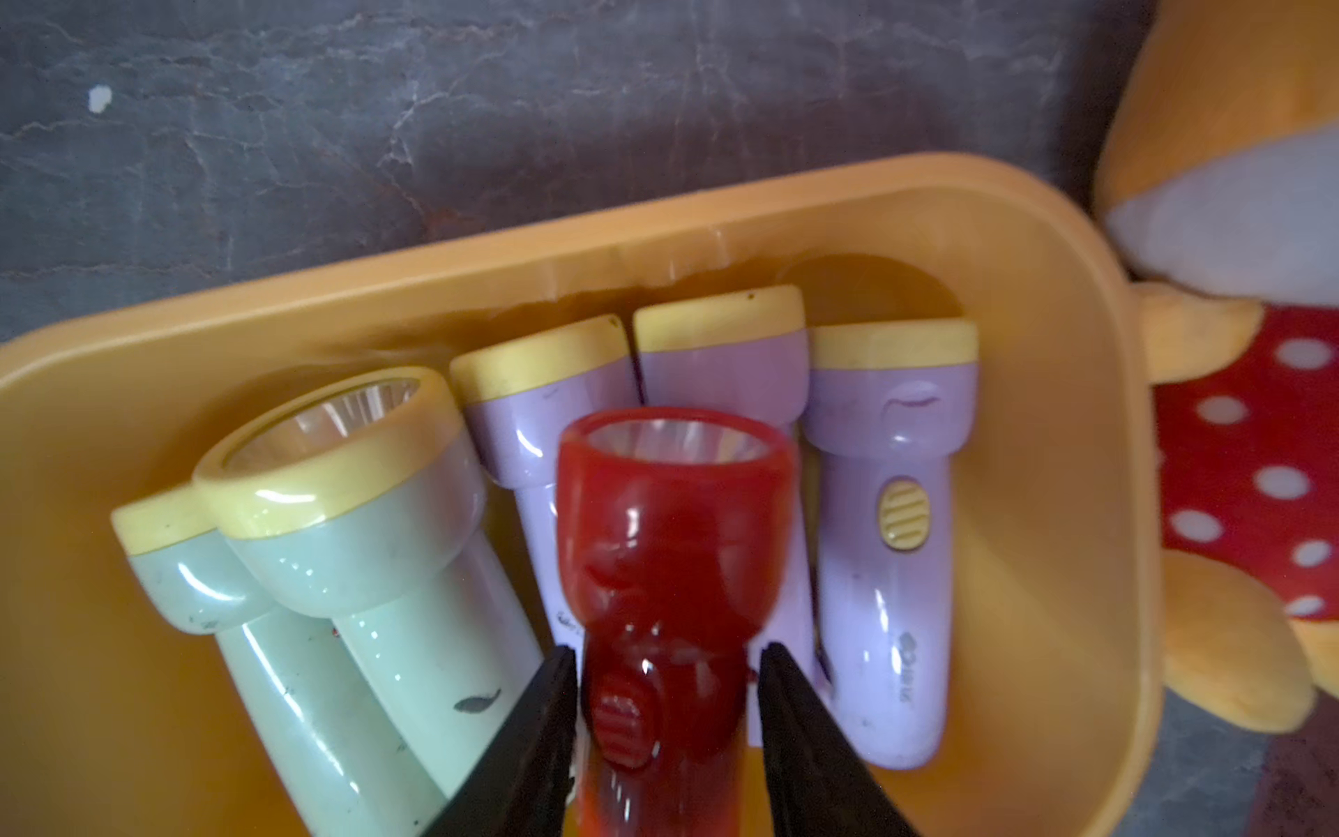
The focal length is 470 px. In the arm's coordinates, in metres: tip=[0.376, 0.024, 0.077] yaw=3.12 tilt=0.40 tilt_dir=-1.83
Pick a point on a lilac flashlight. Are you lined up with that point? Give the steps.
Lilac flashlight: pixel (890, 411)
Where the gripper would land: (663, 678)
Offset right in the image ≈ 0.058 m
Offset up in the image ≈ 0.049 m
Image right, in the arm's axes = (cos(yaw), sin(yaw)) = (cos(3.12), sin(3.12)) = (-1.000, 0.022)
Image up, in the arm's axes = (-sin(yaw), cos(yaw)) = (-0.022, -1.000)
Move = offset right × image right + offset up × image up = 0.058 × (-1.000, 0.022) + 0.049 × (-0.022, -1.000) = (-0.059, -0.048) m
Target = tip + move = (0.376, 0.024) + (-0.059, -0.048) = (0.317, -0.024) m
Length of the move = √((-0.059)² + (-0.048)²) = 0.076 m
Lined up (within 0.02 m)? 0.076 ≥ 0.02, so no
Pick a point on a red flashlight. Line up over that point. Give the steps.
Red flashlight: pixel (676, 483)
Where the gripper would land: (663, 678)
Offset right in the image ≈ 0.000 m
Offset up in the image ≈ 0.041 m
Image right, in the arm's axes = (cos(yaw), sin(yaw)) = (cos(3.12), sin(3.12)) = (-1.000, 0.022)
Image up, in the arm's axes = (-sin(yaw), cos(yaw)) = (-0.022, -1.000)
Move = offset right × image right + offset up × image up = 0.000 × (-1.000, 0.022) + 0.041 × (-0.022, -1.000) = (-0.001, -0.041) m
Target = tip + move = (0.376, 0.024) + (-0.001, -0.041) = (0.375, -0.017) m
Length of the move = √((-0.001)² + (-0.041)²) = 0.041 m
Lined up already (within 0.02 m)? 0.041 ≥ 0.02, so no
